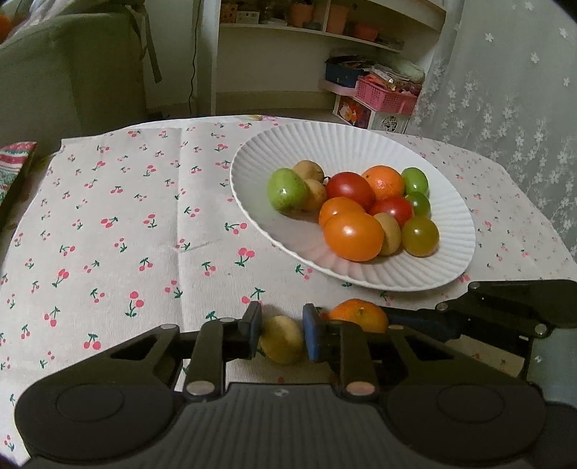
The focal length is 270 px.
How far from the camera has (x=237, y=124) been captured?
0.33 meters

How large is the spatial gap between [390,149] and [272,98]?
114.4 centimetres

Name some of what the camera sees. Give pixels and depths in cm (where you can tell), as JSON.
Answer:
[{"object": "pink basket", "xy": [386, 96], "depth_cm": 99.3}, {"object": "white ribbed plate", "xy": [362, 144], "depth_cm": 27.7}, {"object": "small tan fruit", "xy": [281, 339], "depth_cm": 13.4}, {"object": "mandarin", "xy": [359, 315]}]

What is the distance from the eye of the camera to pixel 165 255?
0.18m

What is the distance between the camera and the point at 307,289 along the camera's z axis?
7.26 inches

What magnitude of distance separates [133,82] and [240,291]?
70.2 centimetres

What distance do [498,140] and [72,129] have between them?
110.4cm

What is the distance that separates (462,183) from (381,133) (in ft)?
0.49

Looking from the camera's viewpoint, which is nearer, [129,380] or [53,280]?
[129,380]

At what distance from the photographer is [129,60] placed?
0.47 meters

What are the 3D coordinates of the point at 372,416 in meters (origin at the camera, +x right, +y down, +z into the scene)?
(0.019, 0.040, 0.048)

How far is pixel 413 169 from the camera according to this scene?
0.752 ft

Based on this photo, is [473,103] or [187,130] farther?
[473,103]

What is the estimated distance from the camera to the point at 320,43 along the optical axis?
1084 mm

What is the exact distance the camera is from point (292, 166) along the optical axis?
0.799 ft

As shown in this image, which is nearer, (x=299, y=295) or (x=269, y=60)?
(x=299, y=295)

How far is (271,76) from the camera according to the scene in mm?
1146

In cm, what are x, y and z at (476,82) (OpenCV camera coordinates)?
(68.1, -56.0, 68.7)
